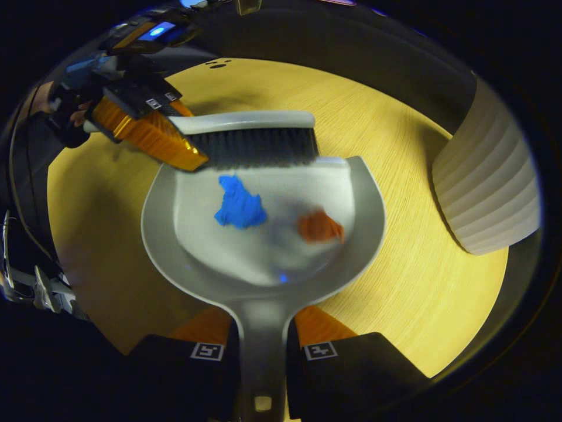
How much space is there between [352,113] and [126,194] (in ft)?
1.172

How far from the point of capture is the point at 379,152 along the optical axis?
0.211 metres

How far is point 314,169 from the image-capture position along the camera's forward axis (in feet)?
0.575

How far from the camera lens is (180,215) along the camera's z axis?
158 millimetres

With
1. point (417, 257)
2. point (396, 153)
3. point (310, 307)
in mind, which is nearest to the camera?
point (310, 307)

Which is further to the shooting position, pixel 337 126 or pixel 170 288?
pixel 337 126

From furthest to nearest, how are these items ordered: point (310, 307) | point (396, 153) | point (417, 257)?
point (396, 153) → point (417, 257) → point (310, 307)

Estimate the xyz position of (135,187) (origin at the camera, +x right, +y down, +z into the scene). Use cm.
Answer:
(-18.6, -3.7, 18.7)

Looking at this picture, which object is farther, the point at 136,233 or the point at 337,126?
the point at 337,126

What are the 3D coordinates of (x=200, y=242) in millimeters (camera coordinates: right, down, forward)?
(-69, 31, 149)

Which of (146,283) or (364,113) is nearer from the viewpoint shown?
(146,283)

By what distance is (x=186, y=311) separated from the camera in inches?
5.07

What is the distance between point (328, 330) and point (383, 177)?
18.6 centimetres

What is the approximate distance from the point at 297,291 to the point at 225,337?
0.215 ft

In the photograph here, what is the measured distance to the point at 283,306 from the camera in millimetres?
108

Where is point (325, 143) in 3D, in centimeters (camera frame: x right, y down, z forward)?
(5.6, -9.3, 21.3)

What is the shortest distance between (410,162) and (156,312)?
361 millimetres

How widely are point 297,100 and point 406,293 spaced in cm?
33.3

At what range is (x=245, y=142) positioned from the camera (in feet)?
0.512

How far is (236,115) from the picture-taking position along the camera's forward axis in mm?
139

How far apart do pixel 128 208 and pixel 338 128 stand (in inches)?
11.73

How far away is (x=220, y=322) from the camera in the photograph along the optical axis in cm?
9.0

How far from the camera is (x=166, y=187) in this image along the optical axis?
0.509ft
